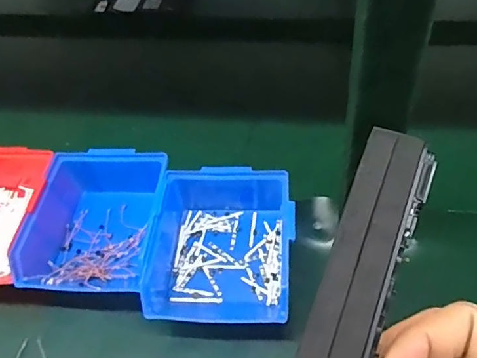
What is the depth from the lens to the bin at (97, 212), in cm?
47.6
